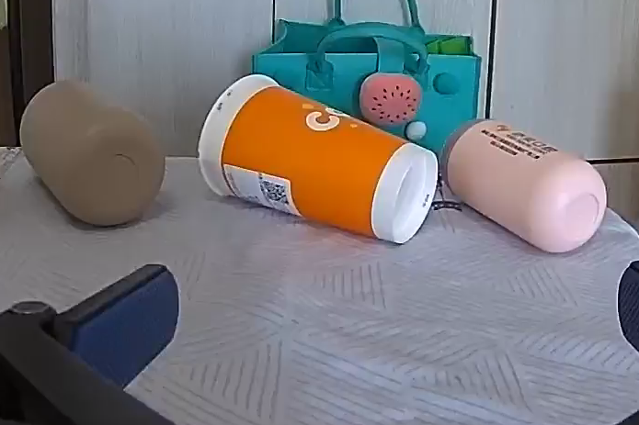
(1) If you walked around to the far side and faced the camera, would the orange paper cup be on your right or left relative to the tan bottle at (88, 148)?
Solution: left
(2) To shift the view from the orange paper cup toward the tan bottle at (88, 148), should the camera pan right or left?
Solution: left
